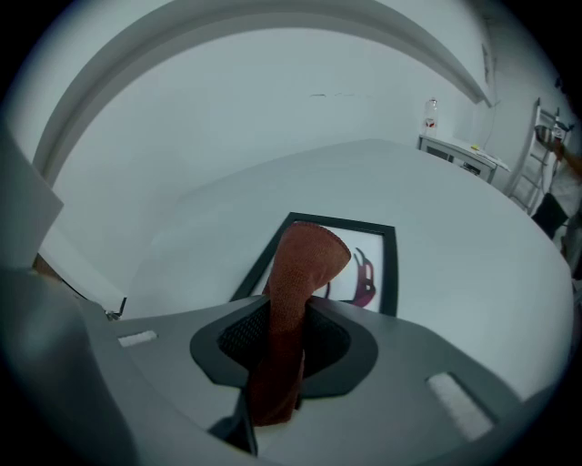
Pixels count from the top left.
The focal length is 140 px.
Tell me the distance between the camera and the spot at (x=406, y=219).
The distance between the lens and the spot at (x=406, y=219) is 0.187m.
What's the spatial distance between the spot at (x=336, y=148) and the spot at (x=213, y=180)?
The distance from the spot at (x=336, y=148) to the spot at (x=213, y=180) is 0.552m.
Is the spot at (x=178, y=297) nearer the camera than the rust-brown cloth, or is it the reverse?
For the spot at (x=178, y=297) versus the rust-brown cloth, closer to the camera is the rust-brown cloth.
